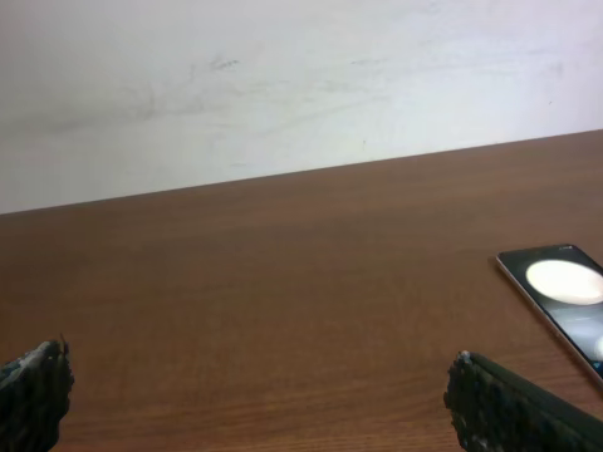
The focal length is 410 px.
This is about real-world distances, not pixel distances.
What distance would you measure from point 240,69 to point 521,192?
0.383m

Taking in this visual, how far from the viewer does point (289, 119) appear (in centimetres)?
58.3

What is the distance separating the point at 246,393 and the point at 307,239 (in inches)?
8.07

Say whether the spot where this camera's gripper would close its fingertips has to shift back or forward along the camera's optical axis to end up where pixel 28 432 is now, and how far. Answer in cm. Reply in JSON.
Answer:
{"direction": "back", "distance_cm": 1.9}

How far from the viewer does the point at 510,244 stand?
1.356ft

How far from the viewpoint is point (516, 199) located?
0.488 m

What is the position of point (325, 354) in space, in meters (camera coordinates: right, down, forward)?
(0.018, 0.099, 0.316)

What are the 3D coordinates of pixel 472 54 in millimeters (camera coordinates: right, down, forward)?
(228, -229, 562)

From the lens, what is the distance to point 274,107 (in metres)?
0.572

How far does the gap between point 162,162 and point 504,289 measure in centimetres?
47.1

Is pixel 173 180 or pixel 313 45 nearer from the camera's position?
pixel 313 45

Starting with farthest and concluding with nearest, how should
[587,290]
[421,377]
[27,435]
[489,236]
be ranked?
1. [489,236]
2. [587,290]
3. [421,377]
4. [27,435]

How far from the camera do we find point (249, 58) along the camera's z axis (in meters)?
0.537

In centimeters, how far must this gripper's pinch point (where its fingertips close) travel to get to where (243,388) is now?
22.1

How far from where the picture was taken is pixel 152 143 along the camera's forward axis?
1.902ft

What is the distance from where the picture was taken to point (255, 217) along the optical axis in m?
0.518

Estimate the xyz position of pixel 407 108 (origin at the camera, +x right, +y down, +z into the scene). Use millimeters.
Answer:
(149, -166, 591)

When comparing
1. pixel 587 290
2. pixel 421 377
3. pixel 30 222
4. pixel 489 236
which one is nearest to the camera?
pixel 421 377

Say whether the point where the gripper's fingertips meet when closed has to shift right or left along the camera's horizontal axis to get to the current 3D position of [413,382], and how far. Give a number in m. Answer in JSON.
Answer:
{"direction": "right", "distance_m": 0.086}

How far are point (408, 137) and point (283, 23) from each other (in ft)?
0.788

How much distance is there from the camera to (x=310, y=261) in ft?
1.386

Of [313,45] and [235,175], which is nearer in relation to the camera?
[313,45]

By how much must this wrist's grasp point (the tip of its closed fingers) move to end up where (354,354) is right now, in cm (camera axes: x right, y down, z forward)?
(4.9, 6.4, 21.8)

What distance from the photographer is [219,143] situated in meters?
0.591

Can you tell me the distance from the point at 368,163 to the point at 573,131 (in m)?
0.302

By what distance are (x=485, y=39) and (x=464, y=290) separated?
372 millimetres

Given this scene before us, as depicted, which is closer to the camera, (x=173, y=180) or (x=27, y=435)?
(x=27, y=435)
